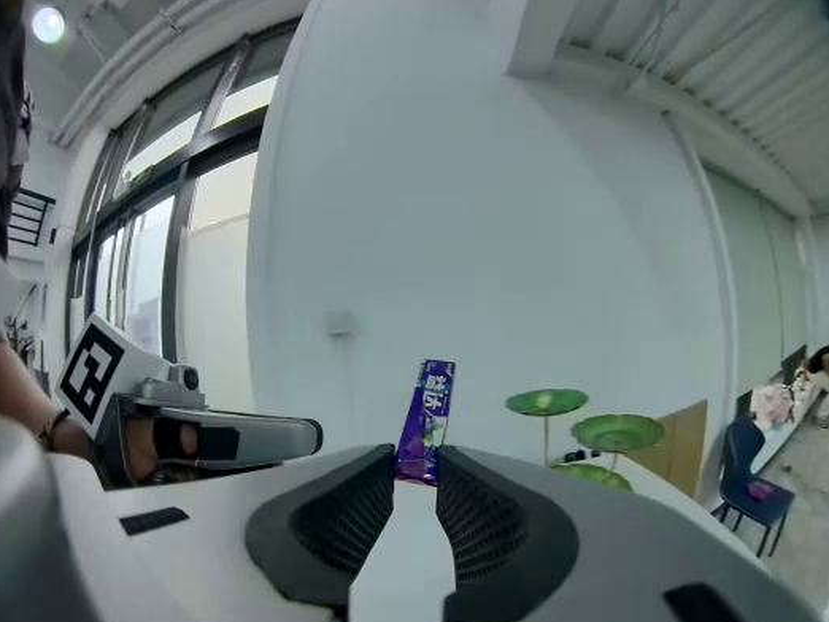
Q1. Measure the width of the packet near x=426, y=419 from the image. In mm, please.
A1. I'd estimate 20mm.

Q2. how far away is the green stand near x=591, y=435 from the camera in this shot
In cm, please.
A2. I'd say 43.7cm.

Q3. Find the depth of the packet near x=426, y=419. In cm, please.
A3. 12.0cm.

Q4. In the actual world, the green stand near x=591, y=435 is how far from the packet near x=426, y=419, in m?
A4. It comes to 0.527m.

